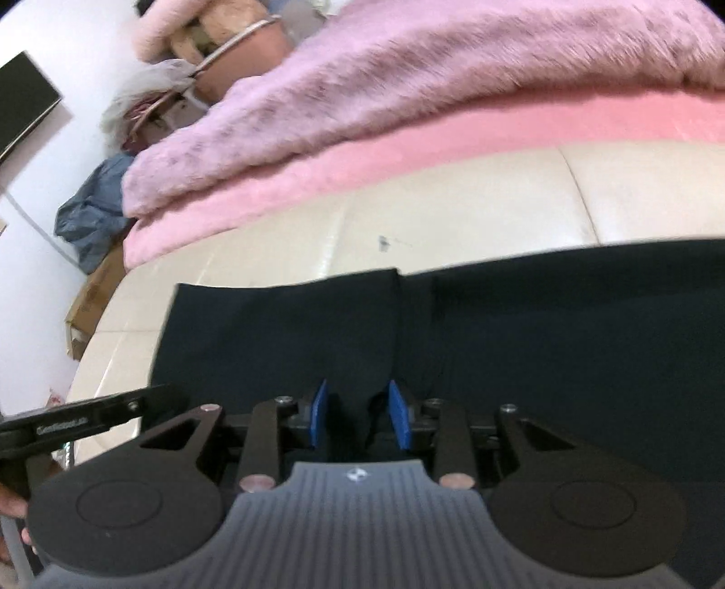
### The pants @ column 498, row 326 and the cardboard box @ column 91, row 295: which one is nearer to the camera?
That would be the pants.

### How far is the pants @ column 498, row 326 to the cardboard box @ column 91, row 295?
Straight line: 54.3 inches.

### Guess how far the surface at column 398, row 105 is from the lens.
Its depth is about 11.5 inches.

